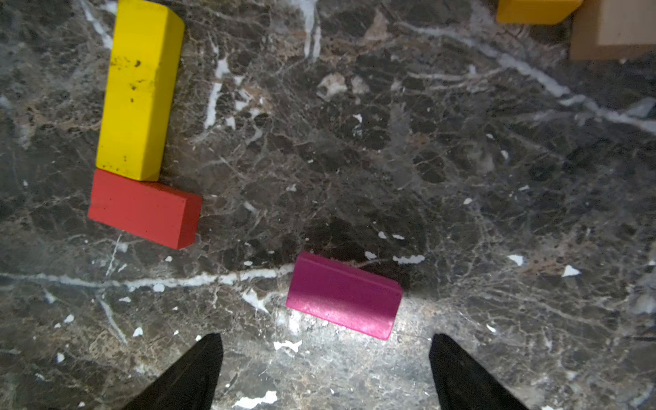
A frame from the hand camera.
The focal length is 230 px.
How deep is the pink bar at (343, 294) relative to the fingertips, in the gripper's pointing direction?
31 millimetres from the fingertips.
